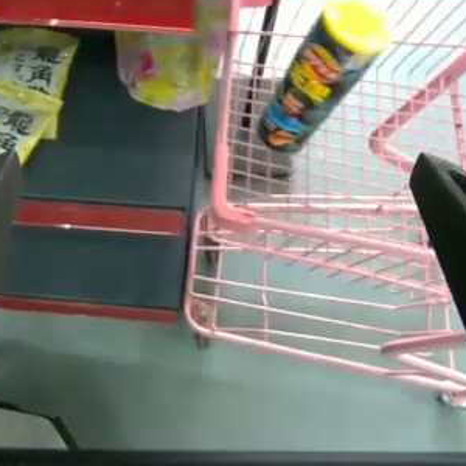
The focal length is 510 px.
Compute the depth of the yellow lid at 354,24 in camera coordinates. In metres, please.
0.466 metres
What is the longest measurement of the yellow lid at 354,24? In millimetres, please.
68 millimetres
